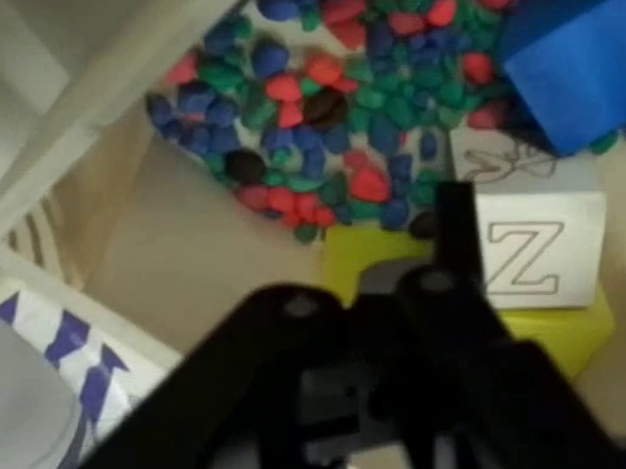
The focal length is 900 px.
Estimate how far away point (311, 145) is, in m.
0.200
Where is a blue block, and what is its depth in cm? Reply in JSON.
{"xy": [603, 53], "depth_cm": 17.3}
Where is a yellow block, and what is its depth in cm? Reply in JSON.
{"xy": [571, 331], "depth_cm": 19.6}
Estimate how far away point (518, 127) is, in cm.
19.8
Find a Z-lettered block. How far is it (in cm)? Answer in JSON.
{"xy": [538, 190], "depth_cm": 17.8}
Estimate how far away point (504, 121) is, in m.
0.197
